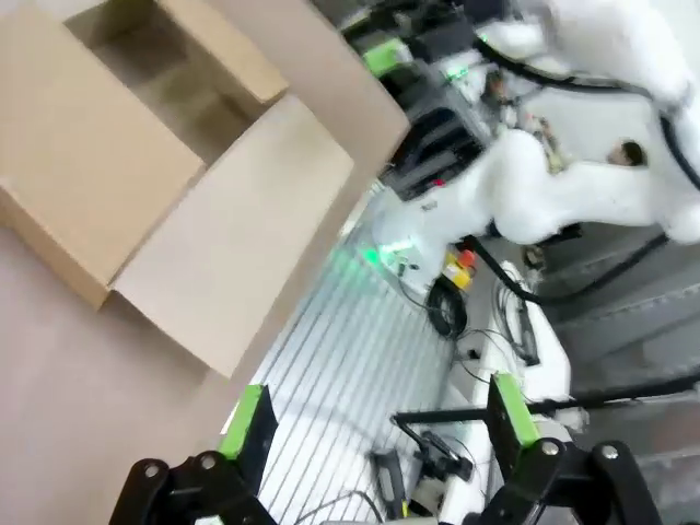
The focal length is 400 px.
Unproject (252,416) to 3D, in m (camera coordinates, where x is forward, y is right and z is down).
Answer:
(0.116, -0.031, 0.046)

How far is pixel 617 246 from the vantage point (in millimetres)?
2554

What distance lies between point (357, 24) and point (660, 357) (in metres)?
3.198

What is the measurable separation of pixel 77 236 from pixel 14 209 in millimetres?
71

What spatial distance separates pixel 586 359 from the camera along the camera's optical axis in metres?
2.819

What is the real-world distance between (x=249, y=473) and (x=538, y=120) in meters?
2.678

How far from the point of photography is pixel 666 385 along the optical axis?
34.1 cm

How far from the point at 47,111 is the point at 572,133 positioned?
3.354 meters

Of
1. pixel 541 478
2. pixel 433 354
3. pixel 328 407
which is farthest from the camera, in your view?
pixel 433 354

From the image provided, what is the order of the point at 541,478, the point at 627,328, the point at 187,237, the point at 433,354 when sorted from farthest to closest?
the point at 627,328 > the point at 433,354 > the point at 187,237 > the point at 541,478

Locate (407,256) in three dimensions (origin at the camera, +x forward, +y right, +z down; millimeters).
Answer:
(845, 123, -26)

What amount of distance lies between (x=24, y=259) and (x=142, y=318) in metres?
0.144

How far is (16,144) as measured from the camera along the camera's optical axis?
22.4 centimetres

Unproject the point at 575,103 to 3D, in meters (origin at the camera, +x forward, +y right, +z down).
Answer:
(2.566, 1.766, -1.291)

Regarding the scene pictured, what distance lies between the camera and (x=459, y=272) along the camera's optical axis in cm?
95.8

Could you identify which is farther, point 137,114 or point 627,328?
point 627,328

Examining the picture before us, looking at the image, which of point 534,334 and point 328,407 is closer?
point 328,407

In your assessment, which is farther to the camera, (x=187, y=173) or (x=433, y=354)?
(x=433, y=354)

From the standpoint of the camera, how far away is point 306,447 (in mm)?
616

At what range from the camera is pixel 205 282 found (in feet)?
1.126

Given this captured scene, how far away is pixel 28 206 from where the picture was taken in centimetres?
23.2

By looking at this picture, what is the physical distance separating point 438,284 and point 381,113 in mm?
435

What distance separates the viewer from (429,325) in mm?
932
